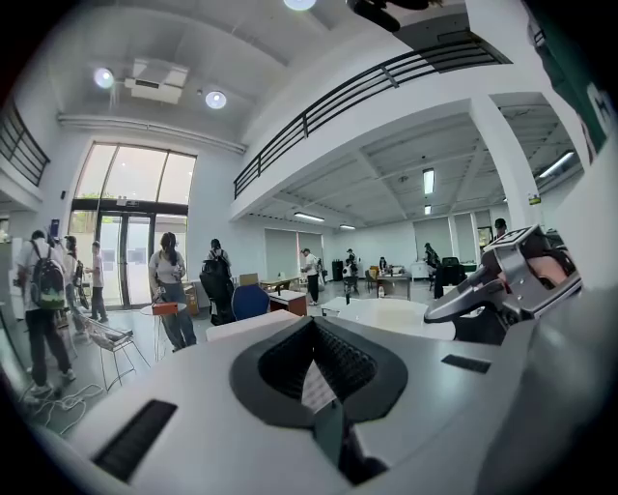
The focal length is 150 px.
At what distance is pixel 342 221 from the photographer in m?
5.82

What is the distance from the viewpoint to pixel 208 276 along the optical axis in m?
1.46

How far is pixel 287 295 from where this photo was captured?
2399mm

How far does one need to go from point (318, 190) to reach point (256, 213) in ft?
7.28

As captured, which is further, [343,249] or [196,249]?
[343,249]

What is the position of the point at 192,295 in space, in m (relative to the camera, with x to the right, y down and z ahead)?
(-2.496, 1.039, 2.505)

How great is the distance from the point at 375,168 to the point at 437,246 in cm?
485.4

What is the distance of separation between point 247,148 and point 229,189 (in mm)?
1453

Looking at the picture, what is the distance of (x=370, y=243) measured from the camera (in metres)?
6.04

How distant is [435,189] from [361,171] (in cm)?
242.7

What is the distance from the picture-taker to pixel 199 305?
299.3 centimetres

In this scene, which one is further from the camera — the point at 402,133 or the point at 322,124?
the point at 322,124

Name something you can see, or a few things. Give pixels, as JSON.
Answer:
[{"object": "plate", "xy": [391, 316]}]

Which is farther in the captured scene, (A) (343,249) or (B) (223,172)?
(A) (343,249)

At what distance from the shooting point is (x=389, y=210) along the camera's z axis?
4679 millimetres

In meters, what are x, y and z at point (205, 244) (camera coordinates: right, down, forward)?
(-2.843, -0.062, 3.435)

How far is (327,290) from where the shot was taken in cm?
550.0

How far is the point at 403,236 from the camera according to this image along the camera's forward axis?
17.307 ft
